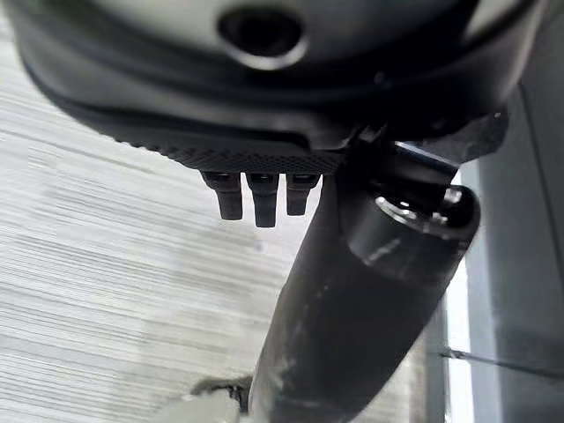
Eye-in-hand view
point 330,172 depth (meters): 0.074
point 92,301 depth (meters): 0.511
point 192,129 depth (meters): 0.061
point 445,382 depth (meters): 0.521
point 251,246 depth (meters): 0.629
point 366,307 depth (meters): 0.061
